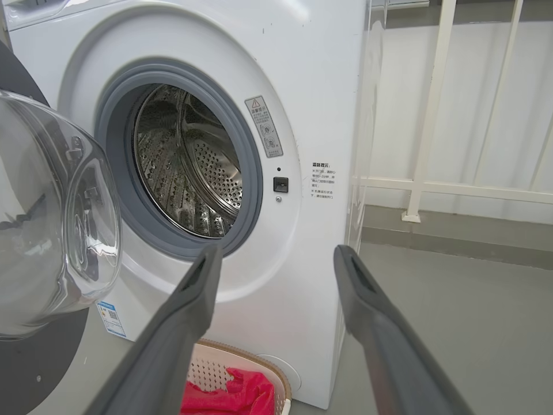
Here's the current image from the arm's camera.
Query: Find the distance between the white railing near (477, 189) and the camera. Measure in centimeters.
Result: It's about 118.9 centimeters away.
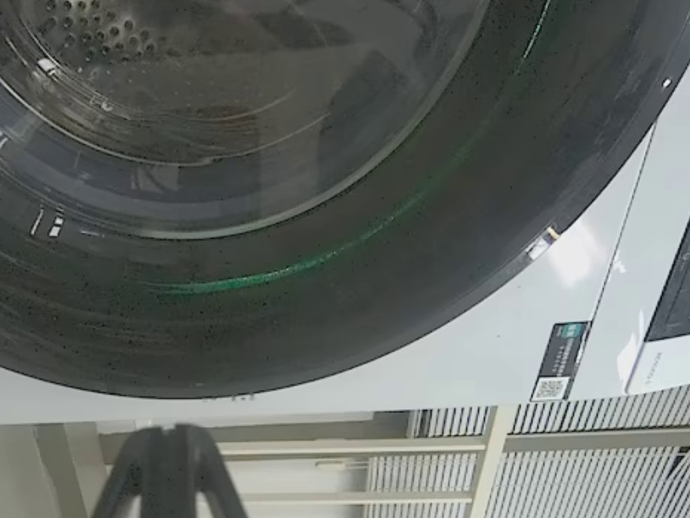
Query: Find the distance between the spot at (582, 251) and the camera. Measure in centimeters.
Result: It's about 50.0 centimeters away.
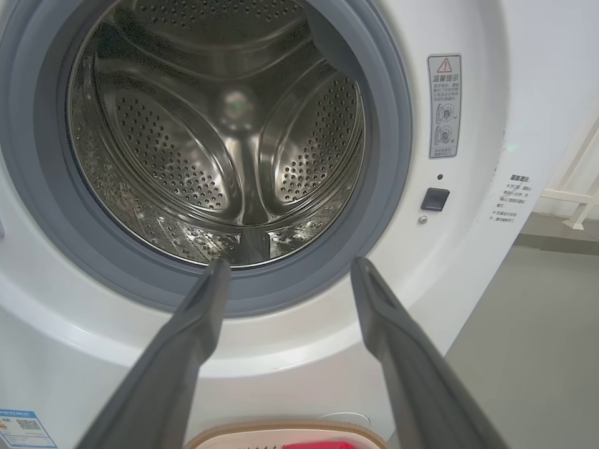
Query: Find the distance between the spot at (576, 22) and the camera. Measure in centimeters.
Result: It's about 22.2 centimeters away.
